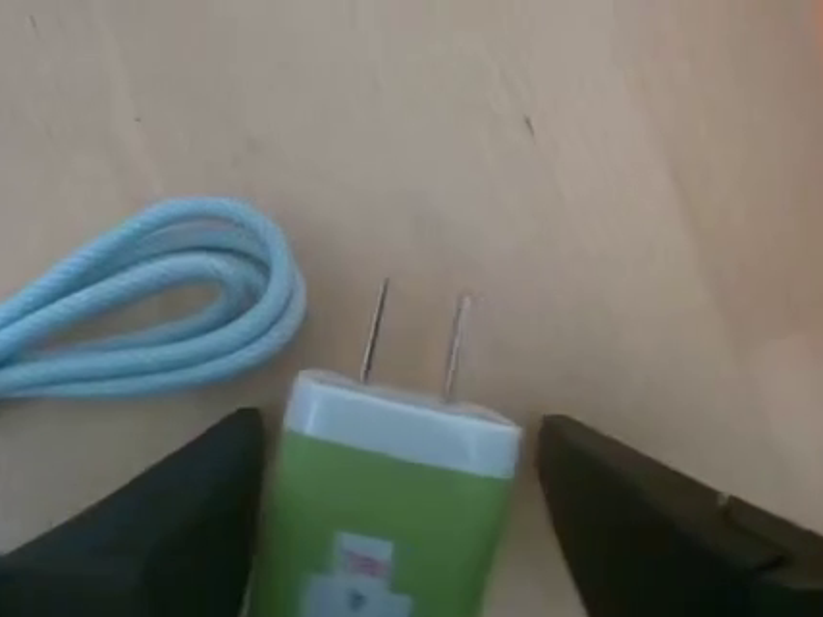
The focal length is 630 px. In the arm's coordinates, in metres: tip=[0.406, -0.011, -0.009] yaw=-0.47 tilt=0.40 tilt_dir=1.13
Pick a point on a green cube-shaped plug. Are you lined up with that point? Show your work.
Green cube-shaped plug: at (380, 521)
Spot straight below the gripper: (422, 452)
Error right in the picture ≈ -0.008 m
Error up in the picture ≈ -0.007 m
Picture right, in the arm's axes = (cos(yaw), sin(yaw)) = (cos(-0.47), sin(-0.47)) = (0.892, -0.453)
Picture up, in the arm's axes = (-sin(yaw), cos(yaw)) = (0.453, 0.892)
Move = error right × picture right + error up × picture up = -0.008 × (0.892, -0.453) + (-0.007) × (0.453, 0.892) = (-0.010, -0.003) m
Goal = tip + move = (0.406, -0.011) + (-0.010, -0.003) = (0.396, -0.014) m
Length of the move = √((-0.010)² + (-0.003)²) = 0.010 m
Lined up (within 0.02 m)? 0.010 < 0.02, so yes
